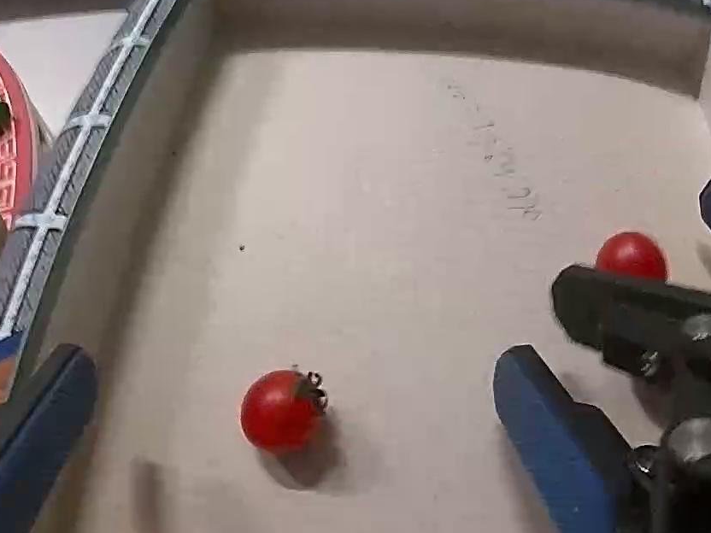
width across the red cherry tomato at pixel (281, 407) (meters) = 0.018
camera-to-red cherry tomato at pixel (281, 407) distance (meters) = 0.114
